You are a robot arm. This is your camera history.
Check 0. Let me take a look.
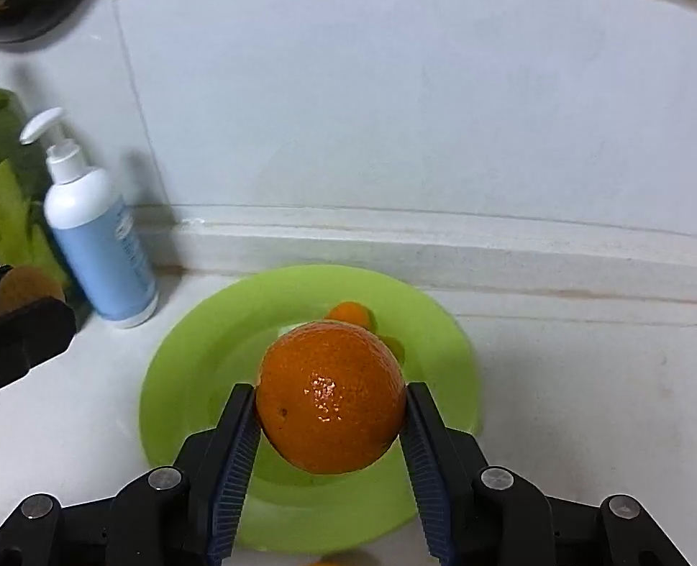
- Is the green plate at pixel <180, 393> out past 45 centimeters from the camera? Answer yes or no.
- No.
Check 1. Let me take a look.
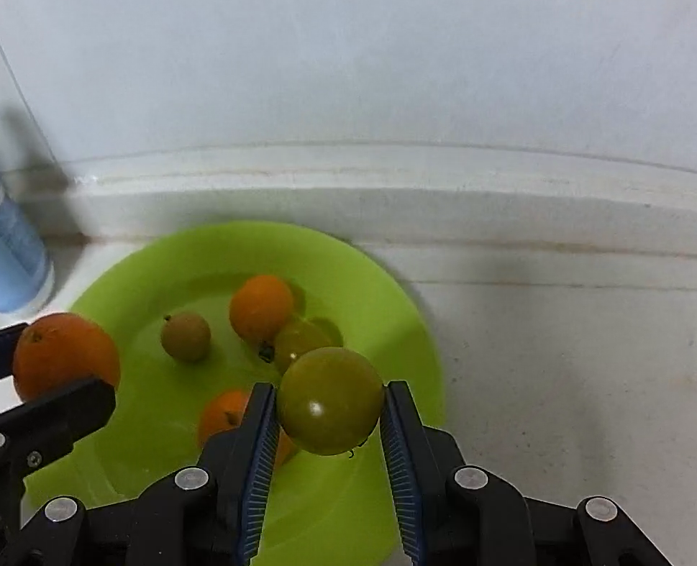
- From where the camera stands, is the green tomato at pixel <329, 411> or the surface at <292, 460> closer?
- The green tomato at pixel <329, 411>.
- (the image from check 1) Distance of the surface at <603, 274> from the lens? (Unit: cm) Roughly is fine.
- ~25 centimeters.
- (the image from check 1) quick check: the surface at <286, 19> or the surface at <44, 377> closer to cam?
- The surface at <44, 377>.
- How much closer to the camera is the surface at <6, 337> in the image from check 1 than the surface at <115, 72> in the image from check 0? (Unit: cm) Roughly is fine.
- 15 centimeters.
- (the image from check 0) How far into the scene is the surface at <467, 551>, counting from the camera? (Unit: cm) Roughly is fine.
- ~6 centimeters.
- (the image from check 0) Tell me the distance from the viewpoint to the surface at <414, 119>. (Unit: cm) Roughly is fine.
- ~28 centimeters.
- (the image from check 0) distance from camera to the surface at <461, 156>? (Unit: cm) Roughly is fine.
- ~30 centimeters.
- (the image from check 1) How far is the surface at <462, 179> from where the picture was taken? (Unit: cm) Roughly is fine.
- ~24 centimeters.
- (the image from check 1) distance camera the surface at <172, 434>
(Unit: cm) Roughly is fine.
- ~20 centimeters.
